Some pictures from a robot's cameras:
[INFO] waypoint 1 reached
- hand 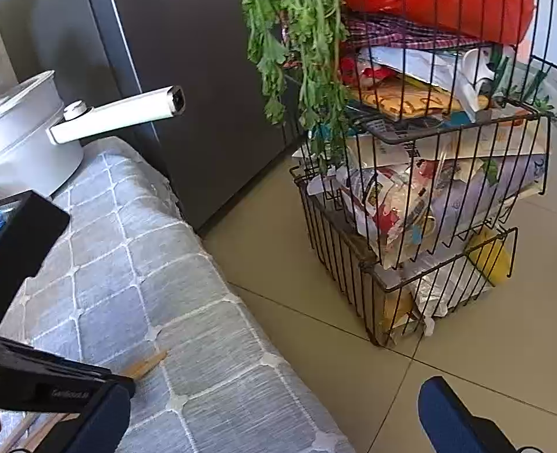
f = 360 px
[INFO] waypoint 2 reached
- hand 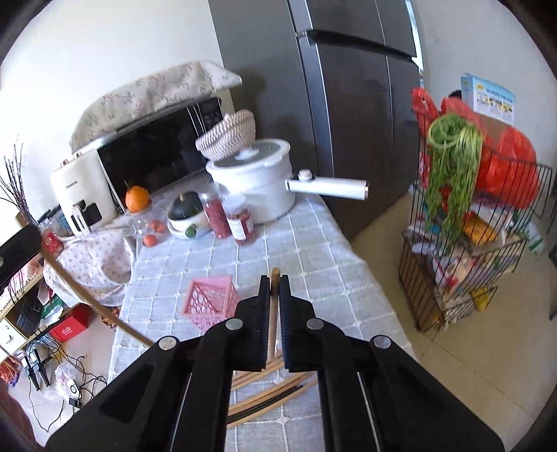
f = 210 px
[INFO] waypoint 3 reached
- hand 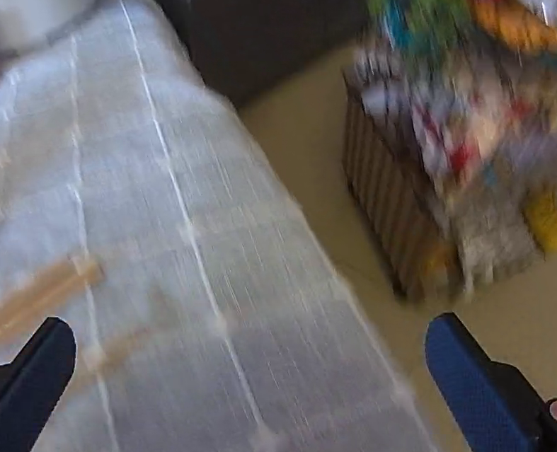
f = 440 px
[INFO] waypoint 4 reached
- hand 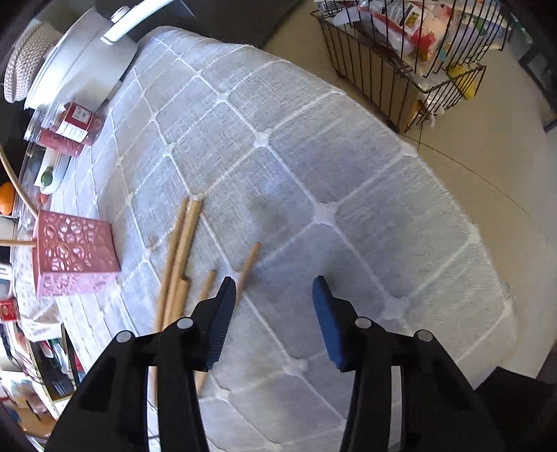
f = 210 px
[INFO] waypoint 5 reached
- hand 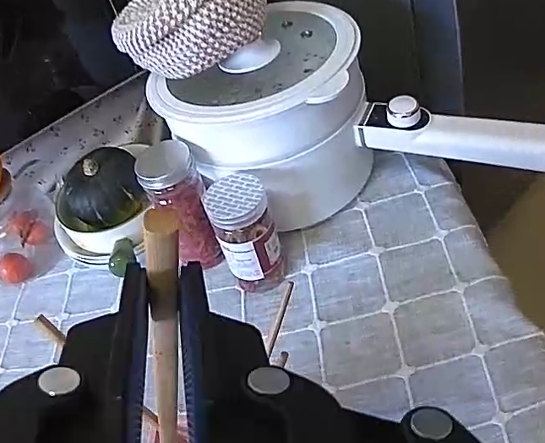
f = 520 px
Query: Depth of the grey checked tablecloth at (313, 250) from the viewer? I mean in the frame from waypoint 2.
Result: roughly 47.9 centimetres
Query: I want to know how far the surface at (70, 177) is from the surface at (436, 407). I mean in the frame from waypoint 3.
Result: roughly 50.9 centimetres
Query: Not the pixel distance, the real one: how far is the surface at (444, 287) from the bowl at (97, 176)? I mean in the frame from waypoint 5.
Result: roughly 39.7 centimetres
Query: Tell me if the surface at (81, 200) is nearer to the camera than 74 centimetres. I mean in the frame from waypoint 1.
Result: yep
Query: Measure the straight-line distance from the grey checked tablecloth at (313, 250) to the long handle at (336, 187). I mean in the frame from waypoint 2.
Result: roughly 15.9 centimetres
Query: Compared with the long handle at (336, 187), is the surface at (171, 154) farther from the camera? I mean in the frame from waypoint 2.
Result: yep
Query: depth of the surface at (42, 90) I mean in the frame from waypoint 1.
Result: roughly 41.8 centimetres
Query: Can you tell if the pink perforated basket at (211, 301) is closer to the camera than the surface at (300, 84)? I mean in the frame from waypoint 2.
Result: yep
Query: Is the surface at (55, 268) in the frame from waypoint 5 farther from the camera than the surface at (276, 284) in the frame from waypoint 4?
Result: yep
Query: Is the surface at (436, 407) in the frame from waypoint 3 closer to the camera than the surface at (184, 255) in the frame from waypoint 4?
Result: nope
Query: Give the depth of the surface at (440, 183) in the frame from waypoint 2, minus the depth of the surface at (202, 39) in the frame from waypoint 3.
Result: -37.4 centimetres
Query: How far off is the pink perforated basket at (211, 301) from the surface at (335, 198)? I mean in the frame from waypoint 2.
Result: roughly 52.1 centimetres
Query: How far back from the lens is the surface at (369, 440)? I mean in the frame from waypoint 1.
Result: roughly 45.4 centimetres
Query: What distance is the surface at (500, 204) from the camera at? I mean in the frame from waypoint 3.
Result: roughly 43.5 centimetres
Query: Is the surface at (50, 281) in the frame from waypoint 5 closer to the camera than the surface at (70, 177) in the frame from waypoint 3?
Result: nope
